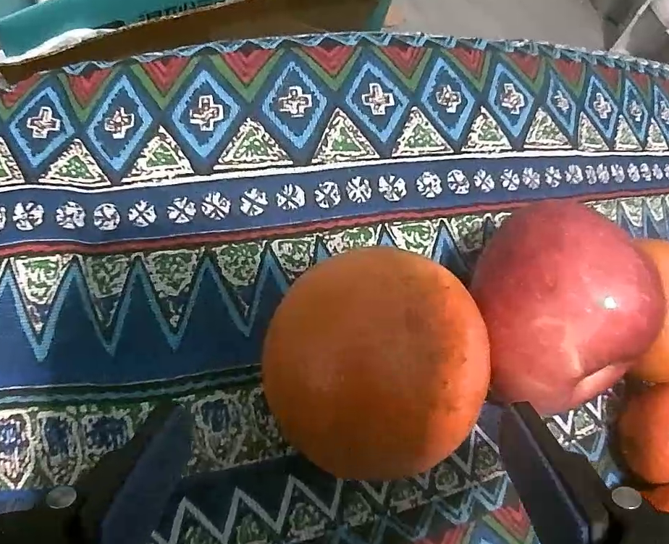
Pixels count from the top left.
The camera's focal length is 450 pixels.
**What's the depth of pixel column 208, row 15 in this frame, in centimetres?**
29.2 centimetres or so.

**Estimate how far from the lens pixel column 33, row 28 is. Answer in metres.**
Depth: 0.225 metres.

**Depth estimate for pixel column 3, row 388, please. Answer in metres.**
Close to 0.110 metres.

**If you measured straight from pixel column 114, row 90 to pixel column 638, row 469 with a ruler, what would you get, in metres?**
Close to 0.270 metres.

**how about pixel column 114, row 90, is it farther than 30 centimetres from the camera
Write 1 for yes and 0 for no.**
0

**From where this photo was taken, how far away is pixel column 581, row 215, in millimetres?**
It's about 123 millimetres away.

